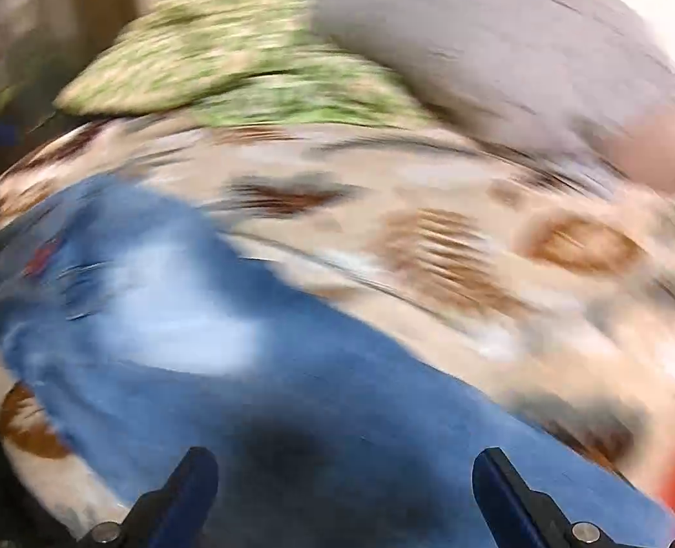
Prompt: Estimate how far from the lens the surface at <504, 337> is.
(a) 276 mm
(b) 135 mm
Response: (a) 276 mm

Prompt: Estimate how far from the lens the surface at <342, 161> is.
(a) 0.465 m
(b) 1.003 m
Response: (a) 0.465 m

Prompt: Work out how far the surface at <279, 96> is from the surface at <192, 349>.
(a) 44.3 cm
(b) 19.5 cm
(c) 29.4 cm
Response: (a) 44.3 cm

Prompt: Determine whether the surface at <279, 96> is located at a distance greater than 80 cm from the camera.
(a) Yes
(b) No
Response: (b) No

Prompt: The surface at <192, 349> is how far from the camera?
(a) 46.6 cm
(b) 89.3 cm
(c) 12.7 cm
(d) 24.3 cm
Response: (d) 24.3 cm

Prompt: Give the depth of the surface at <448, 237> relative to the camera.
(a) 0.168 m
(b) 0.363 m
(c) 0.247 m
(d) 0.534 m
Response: (b) 0.363 m

